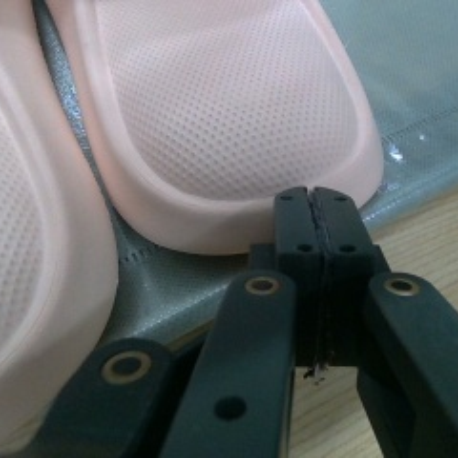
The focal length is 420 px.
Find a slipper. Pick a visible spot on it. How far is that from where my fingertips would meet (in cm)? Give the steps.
Where the fingertips would meet: pixel (300, 211), depth ≈ 10.8 cm
Slipper: pixel (228, 117), depth ≈ 11.5 cm
Forward = object depth - fingertip depth = 11.5 - 10.8 = 0.7 cm
Right of the fingertips ≈ -2.0 cm
Down from the fingertips ≈ -2.6 cm
Straight-line distance = √(forward² + right² + down²) = √(0.7² + (-2.0)² + (-2.6)²) = 3.4 cm
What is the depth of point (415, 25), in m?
0.191
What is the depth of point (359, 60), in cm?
17.6
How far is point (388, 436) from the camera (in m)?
0.070
